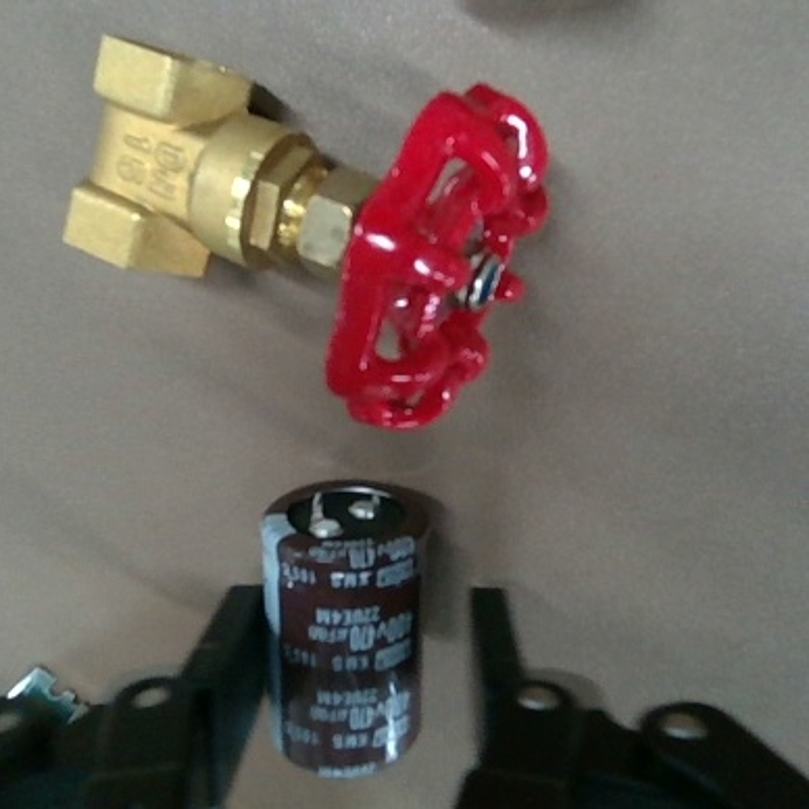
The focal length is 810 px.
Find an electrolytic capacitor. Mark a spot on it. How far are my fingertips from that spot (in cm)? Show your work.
Where the fingertips would meet: pixel (364, 660), depth ≈ 16.4 cm
Electrolytic capacitor: pixel (349, 647), depth ≈ 13.7 cm
Forward = object depth - fingertip depth = 13.7 - 16.4 = -2.7 cm
Right of the fingertips ≈ -0.1 cm
Down from the fingertips ≈ -1.3 cm
Distance = sqrt(forward^2 + right^2 + down^2) = sqrt((-2.7)^2 + (-0.1)^2 + (-1.3)^2) = 3.0 cm
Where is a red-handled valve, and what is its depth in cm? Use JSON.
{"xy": [370, 244], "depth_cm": 9.8}
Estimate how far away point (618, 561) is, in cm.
15.9
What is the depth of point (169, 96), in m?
0.120
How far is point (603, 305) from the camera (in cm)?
14.6
